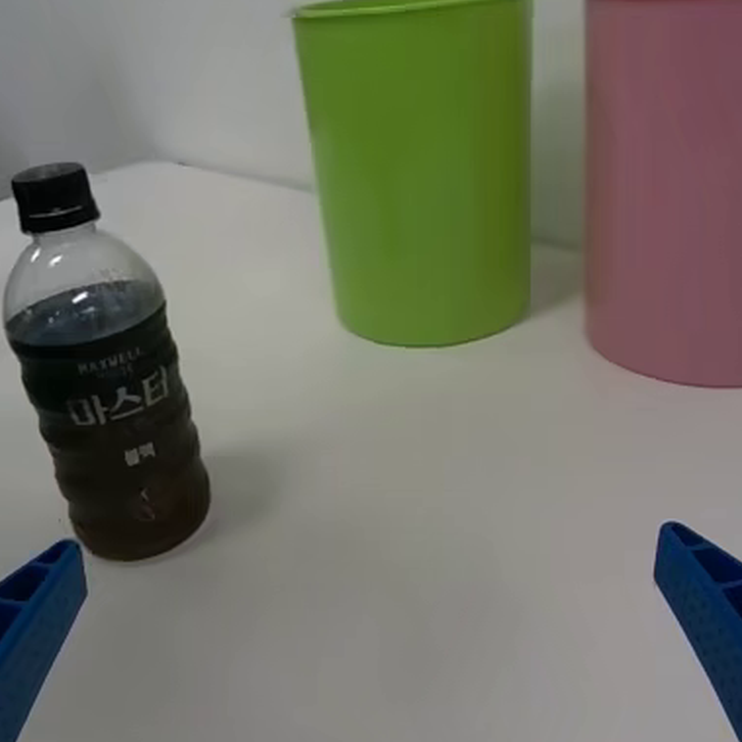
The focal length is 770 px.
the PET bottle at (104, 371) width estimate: 2.6 inches
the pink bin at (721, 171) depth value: 15.4 inches
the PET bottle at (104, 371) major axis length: 7.3 inches
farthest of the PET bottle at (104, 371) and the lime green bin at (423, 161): the lime green bin
